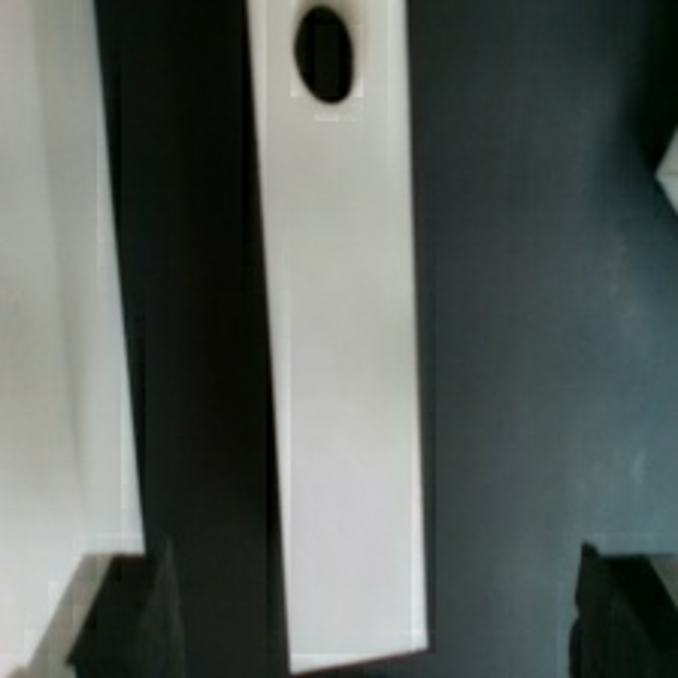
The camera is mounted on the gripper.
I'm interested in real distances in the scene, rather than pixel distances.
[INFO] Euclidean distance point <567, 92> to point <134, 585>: 0.120 m.
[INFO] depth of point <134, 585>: 0.075 m.
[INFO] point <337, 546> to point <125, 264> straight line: 0.068 m.
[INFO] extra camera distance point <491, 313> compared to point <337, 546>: 0.029 m.
